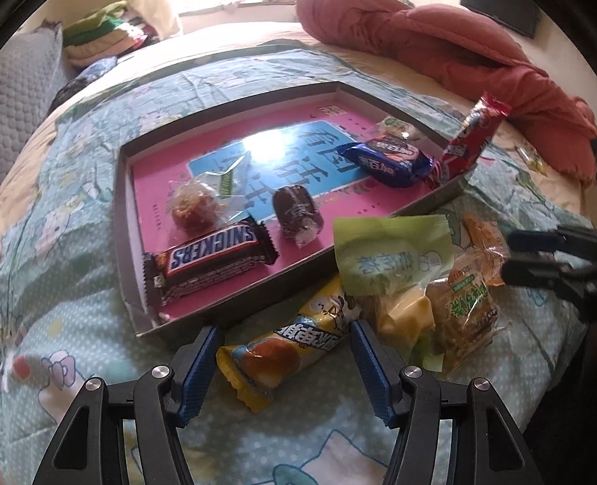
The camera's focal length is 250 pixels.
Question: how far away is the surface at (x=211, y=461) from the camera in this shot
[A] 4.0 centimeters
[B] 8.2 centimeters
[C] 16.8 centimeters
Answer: B

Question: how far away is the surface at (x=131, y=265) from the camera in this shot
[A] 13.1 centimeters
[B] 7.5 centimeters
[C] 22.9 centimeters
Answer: A

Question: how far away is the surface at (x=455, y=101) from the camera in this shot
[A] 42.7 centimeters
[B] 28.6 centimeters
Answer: A

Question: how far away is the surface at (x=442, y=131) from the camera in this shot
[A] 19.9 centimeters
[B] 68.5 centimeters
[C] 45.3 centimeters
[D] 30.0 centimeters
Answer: D

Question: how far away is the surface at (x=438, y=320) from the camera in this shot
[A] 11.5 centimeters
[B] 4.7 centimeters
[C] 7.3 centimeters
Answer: A

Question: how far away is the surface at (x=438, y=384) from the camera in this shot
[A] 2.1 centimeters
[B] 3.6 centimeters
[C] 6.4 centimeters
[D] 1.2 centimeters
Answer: C

